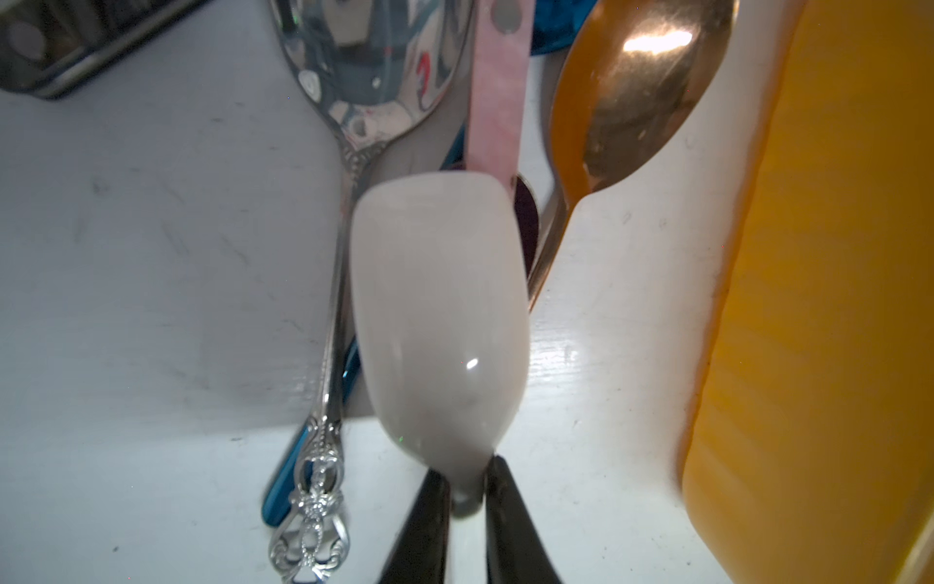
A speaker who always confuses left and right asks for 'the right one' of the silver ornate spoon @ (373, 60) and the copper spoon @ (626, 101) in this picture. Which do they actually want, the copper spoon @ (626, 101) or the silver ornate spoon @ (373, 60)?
the silver ornate spoon

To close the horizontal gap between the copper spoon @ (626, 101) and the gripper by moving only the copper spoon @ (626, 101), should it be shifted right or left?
left

